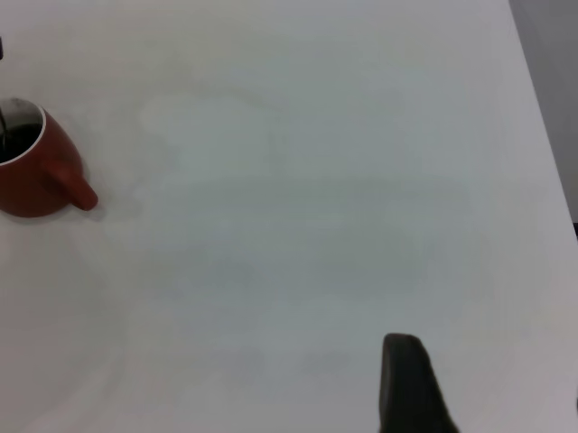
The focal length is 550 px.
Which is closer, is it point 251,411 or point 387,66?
point 251,411

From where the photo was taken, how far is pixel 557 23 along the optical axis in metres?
0.785

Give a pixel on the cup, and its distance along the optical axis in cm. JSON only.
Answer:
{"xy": [35, 172], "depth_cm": 48.1}

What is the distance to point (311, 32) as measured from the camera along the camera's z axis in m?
0.665

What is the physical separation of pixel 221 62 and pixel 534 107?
35.3 cm

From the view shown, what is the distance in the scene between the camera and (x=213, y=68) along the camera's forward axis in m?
0.637

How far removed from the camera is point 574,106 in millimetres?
869

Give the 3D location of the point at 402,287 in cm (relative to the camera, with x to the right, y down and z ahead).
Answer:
(10.8, 6.1, 50.5)

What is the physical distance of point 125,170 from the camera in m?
0.568

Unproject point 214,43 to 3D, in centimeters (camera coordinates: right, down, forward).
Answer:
(-8.3, -21.1, 65.6)

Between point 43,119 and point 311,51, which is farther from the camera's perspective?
point 311,51

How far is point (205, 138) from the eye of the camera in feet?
1.926

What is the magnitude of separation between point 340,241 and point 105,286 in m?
0.223

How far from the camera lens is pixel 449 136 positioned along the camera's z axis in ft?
1.931

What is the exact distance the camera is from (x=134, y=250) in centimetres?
52.3

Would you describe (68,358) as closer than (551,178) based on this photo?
Yes

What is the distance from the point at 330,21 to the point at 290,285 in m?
0.352

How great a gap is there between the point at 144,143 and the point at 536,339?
0.424m
